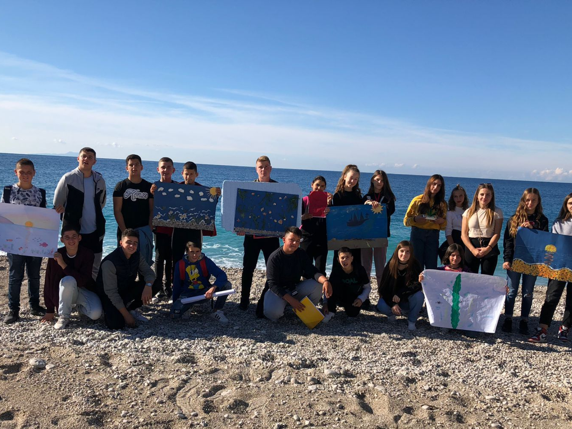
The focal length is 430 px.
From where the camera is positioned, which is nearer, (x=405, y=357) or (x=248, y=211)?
(x=405, y=357)

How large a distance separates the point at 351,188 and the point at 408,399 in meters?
3.40

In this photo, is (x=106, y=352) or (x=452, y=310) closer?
(x=106, y=352)

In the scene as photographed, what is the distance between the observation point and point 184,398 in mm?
3819

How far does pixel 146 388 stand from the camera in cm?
398

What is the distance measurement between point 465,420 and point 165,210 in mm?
4698

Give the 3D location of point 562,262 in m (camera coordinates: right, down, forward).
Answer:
(3.52, 0.61, 5.45)

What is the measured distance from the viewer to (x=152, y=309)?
634 cm

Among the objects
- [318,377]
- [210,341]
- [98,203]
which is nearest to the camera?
[318,377]

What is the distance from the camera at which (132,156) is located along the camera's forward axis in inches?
247

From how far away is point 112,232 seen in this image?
17096 millimetres

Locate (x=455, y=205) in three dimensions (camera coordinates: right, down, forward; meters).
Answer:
(2.61, -0.14, 6.61)

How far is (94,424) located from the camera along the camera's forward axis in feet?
11.2

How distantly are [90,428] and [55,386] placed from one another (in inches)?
34.5

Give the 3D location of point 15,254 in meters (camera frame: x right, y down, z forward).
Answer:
(-3.52, 0.52, 5.68)

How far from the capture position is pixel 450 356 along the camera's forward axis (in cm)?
493

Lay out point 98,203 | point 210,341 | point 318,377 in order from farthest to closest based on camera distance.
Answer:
point 98,203
point 210,341
point 318,377

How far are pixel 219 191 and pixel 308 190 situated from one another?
54.6m

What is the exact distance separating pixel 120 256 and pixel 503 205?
56.4 metres

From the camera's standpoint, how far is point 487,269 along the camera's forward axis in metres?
6.04

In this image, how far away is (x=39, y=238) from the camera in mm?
5756

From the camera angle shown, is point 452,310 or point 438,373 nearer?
point 438,373

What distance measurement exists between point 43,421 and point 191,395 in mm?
1155
